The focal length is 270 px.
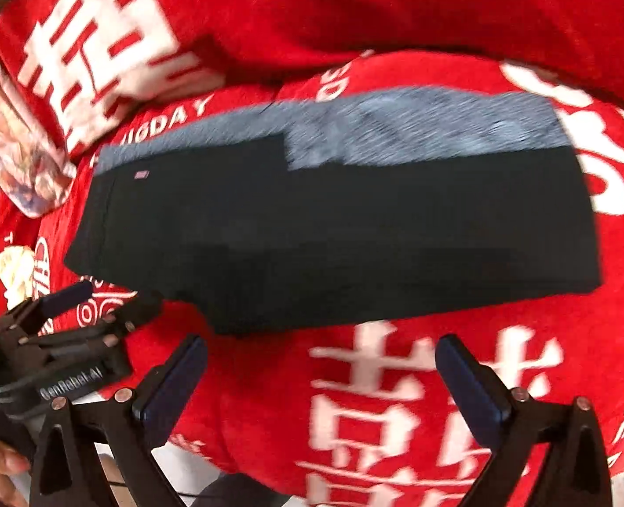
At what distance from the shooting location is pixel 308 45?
0.232 metres

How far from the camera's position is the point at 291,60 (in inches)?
9.47

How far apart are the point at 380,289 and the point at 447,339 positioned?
8.0cm

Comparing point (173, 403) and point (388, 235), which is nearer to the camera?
point (173, 403)

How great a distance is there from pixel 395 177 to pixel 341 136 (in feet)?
0.181

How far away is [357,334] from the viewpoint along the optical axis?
0.186 meters

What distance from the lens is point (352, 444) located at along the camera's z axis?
0.580 ft

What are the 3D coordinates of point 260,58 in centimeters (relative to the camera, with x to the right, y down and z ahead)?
(-5.6, -20.8, 23.2)

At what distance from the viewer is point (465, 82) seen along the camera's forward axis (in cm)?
19.3

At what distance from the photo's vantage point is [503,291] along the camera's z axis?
0.484 feet

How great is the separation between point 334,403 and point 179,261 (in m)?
0.183

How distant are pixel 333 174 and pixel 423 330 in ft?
0.436

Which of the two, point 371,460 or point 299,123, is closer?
point 371,460

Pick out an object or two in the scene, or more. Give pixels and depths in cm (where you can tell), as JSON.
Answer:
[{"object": "pants", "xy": [327, 232], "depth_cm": 19.6}, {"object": "colourful printed box", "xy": [24, 158]}]

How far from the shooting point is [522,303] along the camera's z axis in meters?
0.147

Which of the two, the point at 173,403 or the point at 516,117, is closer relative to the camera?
the point at 173,403

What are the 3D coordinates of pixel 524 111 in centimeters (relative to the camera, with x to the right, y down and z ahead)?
(17.2, -11.8, 14.7)

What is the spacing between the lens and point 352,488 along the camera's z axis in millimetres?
174
